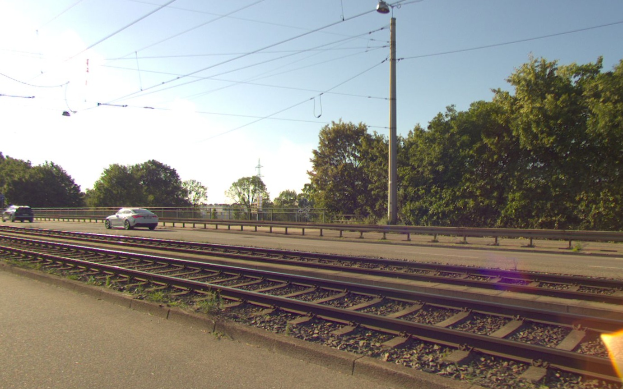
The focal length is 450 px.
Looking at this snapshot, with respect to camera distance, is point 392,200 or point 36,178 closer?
point 392,200

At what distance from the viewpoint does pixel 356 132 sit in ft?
108

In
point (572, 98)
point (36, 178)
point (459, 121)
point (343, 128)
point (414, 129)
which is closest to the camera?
point (572, 98)

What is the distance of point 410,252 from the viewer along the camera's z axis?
16305mm

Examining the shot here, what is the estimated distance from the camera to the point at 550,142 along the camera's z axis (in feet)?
63.0

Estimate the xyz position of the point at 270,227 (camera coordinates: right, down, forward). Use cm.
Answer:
(-231, 186, 2605)

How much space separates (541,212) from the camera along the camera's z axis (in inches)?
782

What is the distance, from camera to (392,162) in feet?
84.2

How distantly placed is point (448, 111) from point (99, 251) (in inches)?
712

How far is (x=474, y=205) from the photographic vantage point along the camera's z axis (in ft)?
71.7

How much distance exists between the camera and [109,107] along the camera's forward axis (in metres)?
20.2

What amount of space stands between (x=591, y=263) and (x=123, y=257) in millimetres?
12733

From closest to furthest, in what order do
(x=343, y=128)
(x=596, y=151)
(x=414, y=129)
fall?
(x=596, y=151), (x=414, y=129), (x=343, y=128)

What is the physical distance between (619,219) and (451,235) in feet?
22.6

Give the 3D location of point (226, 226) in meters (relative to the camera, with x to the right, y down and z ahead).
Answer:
(-5.26, 1.94, 28.76)

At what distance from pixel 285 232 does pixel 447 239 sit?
9017 millimetres

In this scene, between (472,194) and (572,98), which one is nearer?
(572,98)

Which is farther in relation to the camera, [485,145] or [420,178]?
[420,178]

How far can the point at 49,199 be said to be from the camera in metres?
78.4

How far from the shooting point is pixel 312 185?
103ft

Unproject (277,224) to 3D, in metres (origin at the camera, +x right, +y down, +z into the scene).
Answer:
(-1.84, 1.67, 25.58)

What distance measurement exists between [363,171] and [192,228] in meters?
12.6

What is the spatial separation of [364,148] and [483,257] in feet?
52.5
